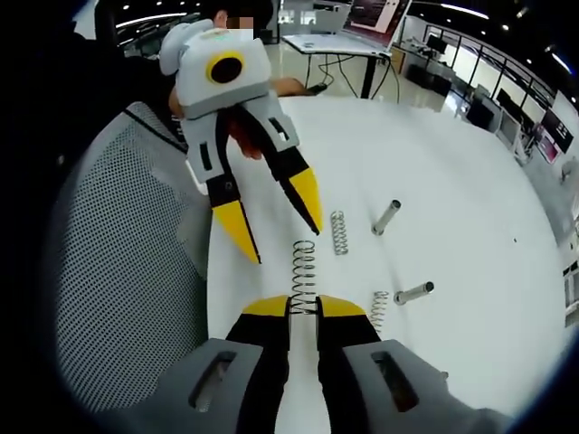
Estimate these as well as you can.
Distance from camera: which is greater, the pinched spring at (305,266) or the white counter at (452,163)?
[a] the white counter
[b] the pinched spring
[a] the white counter
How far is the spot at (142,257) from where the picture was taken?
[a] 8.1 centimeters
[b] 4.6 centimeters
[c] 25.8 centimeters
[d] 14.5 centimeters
[d] 14.5 centimeters
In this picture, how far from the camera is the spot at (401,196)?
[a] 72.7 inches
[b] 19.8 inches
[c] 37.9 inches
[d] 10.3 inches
[d] 10.3 inches
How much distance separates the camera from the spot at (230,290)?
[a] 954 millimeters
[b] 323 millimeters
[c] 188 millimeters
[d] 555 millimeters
[c] 188 millimeters
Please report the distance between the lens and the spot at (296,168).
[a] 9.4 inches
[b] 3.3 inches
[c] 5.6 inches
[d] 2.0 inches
[c] 5.6 inches
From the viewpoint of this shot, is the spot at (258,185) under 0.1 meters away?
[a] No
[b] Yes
[a] No
